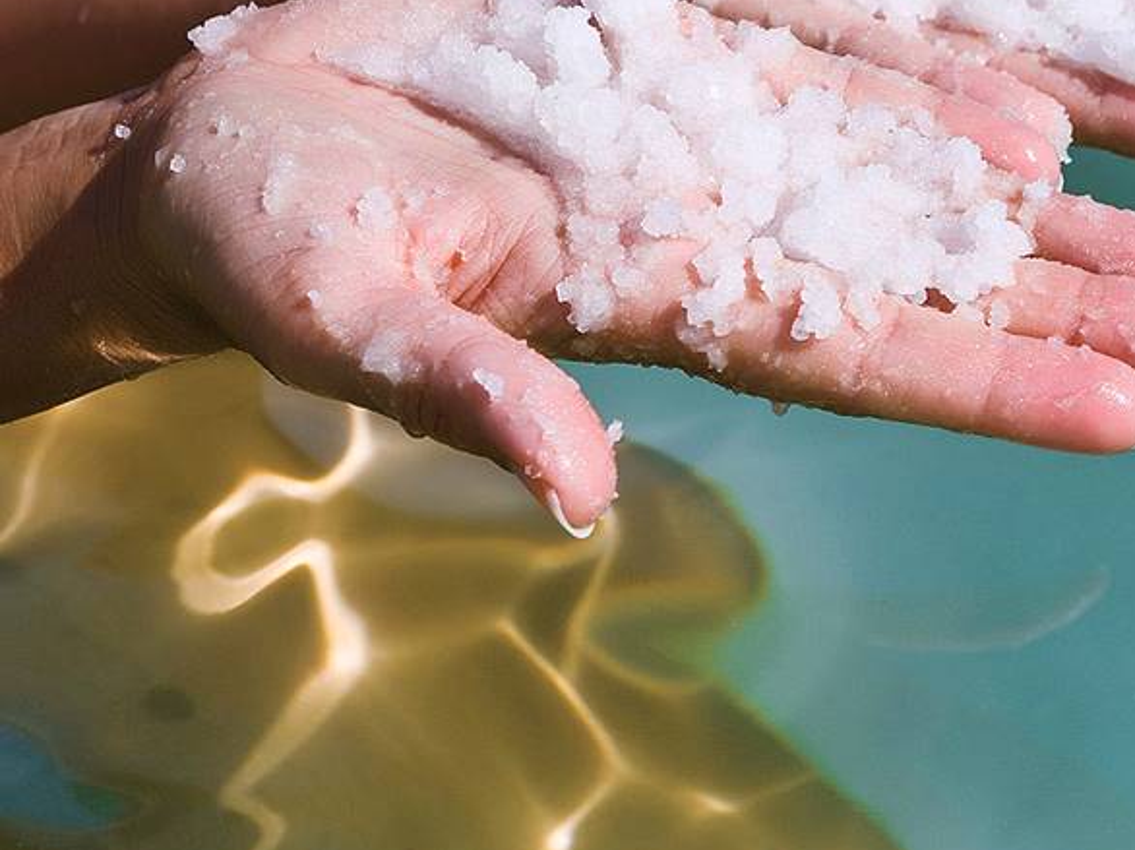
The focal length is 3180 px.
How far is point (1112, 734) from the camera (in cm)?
53.9
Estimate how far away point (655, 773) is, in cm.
52.7
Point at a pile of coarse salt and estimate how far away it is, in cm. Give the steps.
Location: (711, 155)
Endpoints: (229, 33), (1008, 277)
Span in the image = sqrt((1008 - 229)^2 + (277 - 33)^2) = 816 px
Actual span ≈ 12.5 cm
Distance from the camera = focal length * actual span / span in the image = 3180 * 12.5 / 816 = 48.7 cm
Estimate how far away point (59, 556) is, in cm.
56.4
